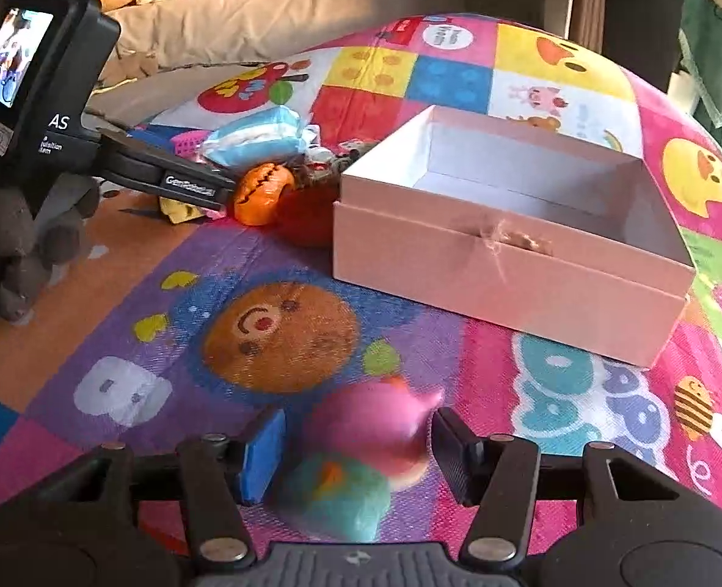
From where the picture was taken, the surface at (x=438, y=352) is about 23 cm away.
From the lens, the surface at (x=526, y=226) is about 21 cm away.
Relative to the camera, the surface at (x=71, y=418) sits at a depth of 18 cm.
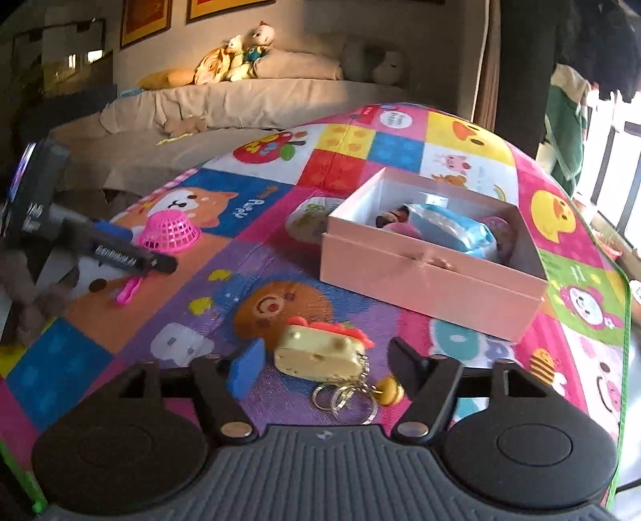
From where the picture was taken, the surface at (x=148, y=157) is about 103 cm away.
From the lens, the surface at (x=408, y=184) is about 39 cm away.
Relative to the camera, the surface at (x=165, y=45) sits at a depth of 148 cm.
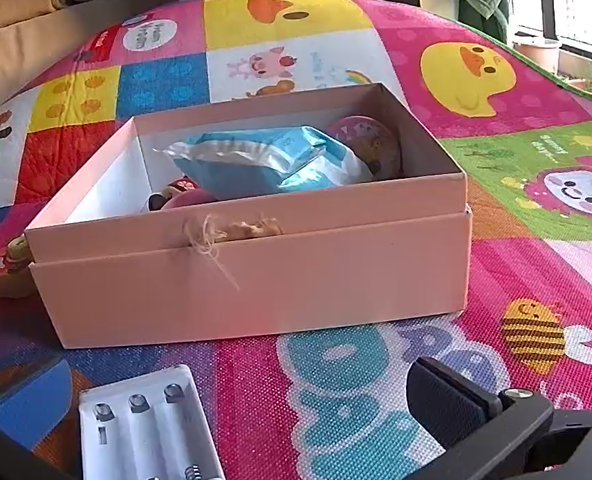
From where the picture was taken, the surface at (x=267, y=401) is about 20 cm away.
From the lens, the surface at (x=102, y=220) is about 21 cm away.
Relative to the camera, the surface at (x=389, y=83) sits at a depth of 52 cm.
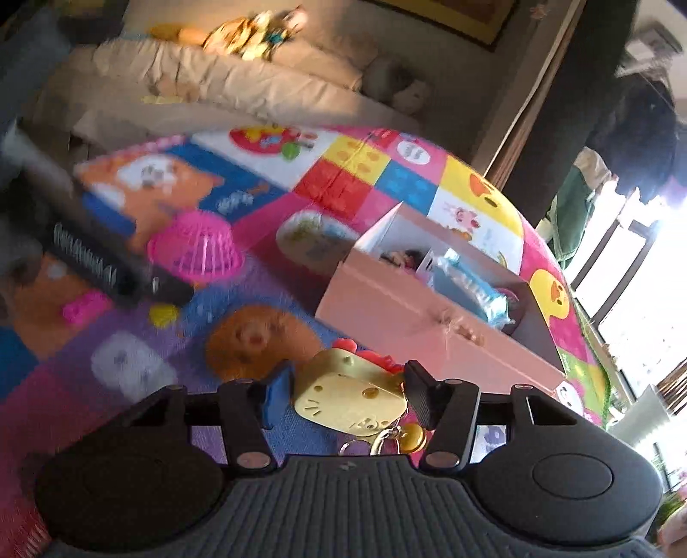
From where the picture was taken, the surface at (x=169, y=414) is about 7 cm away.
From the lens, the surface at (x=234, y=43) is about 124 cm away.
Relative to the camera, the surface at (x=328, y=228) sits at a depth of 40 cm.
